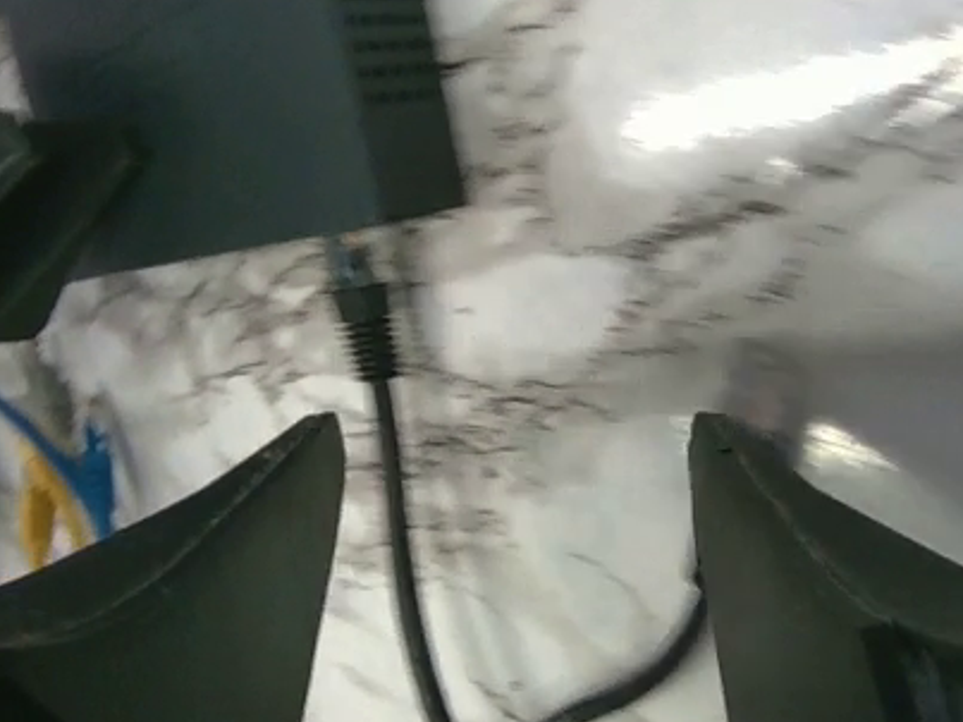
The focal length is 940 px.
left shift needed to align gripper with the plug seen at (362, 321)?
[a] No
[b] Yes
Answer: b
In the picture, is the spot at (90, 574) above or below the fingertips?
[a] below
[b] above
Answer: a
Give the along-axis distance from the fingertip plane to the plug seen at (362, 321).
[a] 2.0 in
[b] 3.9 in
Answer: a
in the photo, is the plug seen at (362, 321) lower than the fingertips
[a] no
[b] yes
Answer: a
